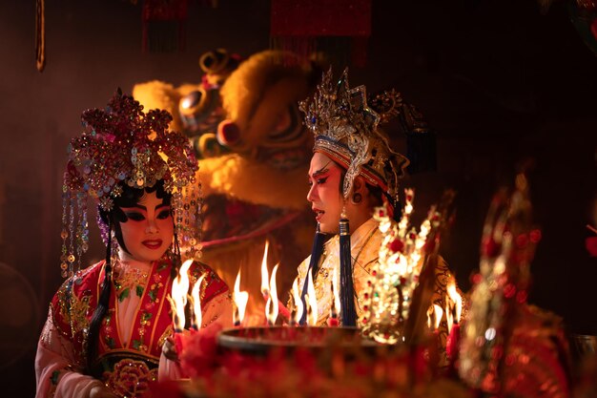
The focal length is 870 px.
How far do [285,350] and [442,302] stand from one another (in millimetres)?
1389

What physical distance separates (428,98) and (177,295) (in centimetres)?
223

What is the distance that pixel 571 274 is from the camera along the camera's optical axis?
407 cm

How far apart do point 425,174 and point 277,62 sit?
931 mm

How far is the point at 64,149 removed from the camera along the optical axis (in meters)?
4.45

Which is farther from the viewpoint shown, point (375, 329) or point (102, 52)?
point (102, 52)

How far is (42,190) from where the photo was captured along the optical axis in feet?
14.5

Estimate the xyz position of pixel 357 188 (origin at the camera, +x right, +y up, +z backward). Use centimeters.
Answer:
(22, 4, -321)

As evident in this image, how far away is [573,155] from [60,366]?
2480 mm

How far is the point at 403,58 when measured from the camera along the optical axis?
4305 mm

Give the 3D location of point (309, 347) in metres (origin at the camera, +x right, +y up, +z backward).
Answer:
(0.02, -0.30, -1.74)

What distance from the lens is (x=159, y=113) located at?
3.38 metres

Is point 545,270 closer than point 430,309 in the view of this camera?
No

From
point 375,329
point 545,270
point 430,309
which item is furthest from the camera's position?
point 545,270

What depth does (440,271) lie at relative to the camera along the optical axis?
309 centimetres

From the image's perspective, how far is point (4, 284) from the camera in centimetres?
438

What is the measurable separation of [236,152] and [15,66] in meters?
1.23

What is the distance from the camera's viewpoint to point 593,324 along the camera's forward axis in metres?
4.04

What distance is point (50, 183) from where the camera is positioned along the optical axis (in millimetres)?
4441

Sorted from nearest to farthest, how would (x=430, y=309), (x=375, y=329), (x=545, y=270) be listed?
1. (x=375, y=329)
2. (x=430, y=309)
3. (x=545, y=270)

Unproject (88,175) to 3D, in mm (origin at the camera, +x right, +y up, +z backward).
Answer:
(-798, 91, -3312)

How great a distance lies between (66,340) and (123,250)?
39 cm

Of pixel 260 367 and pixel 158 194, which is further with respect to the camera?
pixel 158 194
